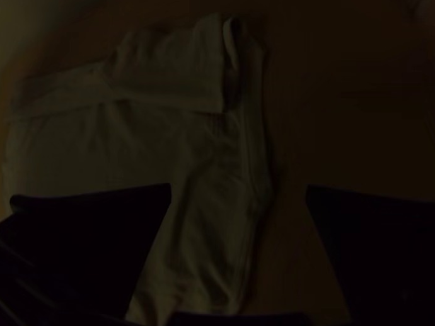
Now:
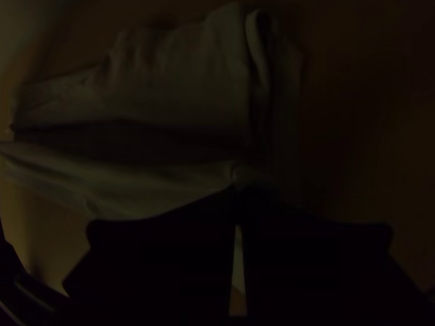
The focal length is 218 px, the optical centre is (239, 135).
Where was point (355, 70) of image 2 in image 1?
[308, 62]
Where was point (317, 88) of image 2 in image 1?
[277, 75]
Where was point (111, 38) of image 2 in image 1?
[118, 40]
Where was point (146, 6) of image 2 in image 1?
[149, 17]
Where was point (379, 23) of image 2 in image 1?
[330, 29]
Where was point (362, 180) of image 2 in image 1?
[317, 143]
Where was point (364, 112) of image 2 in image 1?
[315, 92]
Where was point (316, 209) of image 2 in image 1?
[279, 166]
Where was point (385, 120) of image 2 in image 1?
[334, 97]
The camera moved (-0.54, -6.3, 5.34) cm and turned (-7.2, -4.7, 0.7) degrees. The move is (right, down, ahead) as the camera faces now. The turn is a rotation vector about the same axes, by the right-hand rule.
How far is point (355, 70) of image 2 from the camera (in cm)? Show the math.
Match in image 1: (308, 62)
Lens distortion: too large to triangulate
Depth ≈ 18.3 cm
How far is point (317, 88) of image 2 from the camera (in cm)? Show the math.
Match in image 1: (277, 75)
Lens distortion: too large to triangulate
Depth ≈ 18.9 cm
